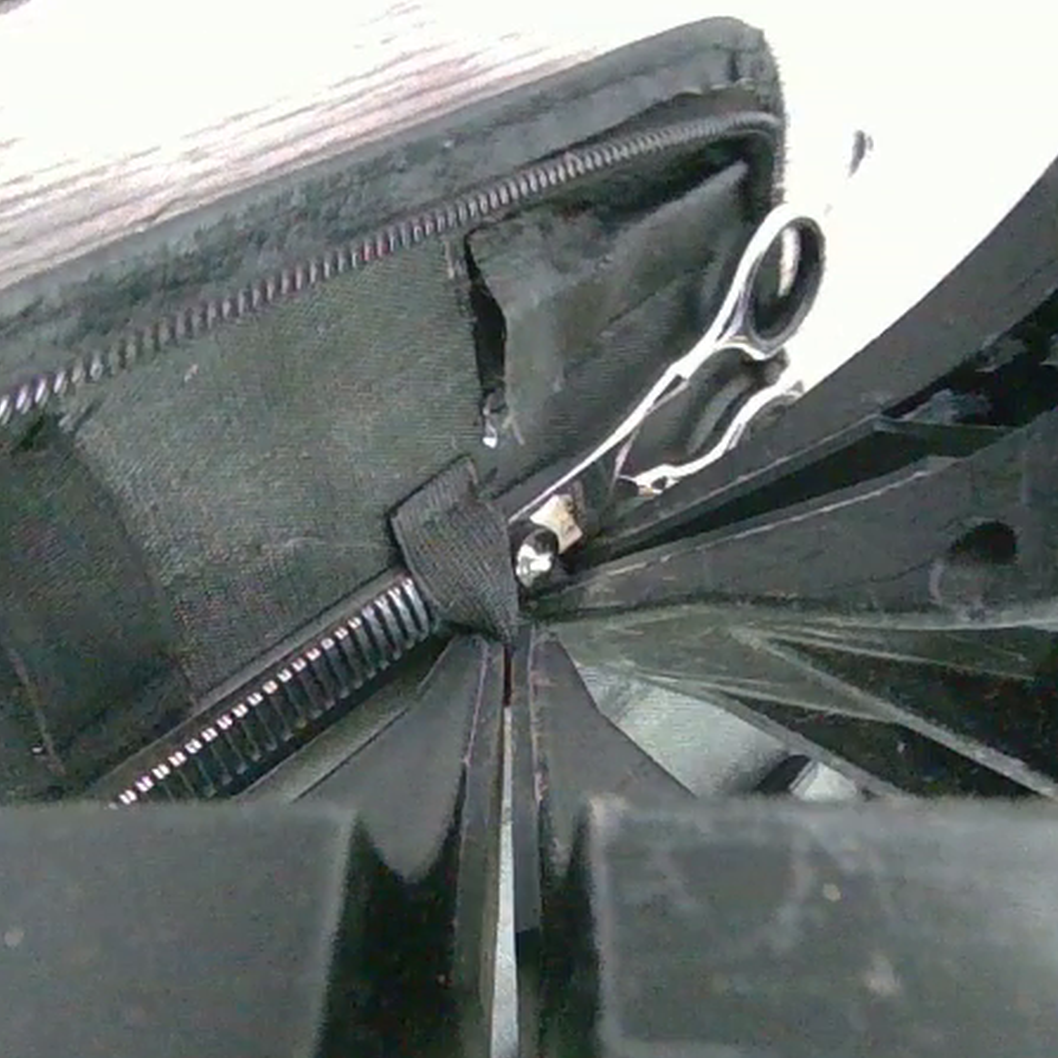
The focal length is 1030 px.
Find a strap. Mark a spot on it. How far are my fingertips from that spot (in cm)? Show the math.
Where the fingertips would meet: pixel (498, 654), depth: about 14.9 cm
Strap: pixel (457, 562), depth: about 15.2 cm
Ahead = object depth - fingertip depth = 15.2 - 14.9 = 0.3 cm
Right of the fingertips: about -0.6 cm
Down from the fingertips: about -1.3 cm
Total distance = sqrt(ahead^2 + right^2 + down^2) = sqrt(0.3^2 + (-0.6)^2 + (-1.3)^2) = 1.5 cm
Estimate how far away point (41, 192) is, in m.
0.13
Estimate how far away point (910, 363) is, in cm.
11.8
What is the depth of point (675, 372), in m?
0.16
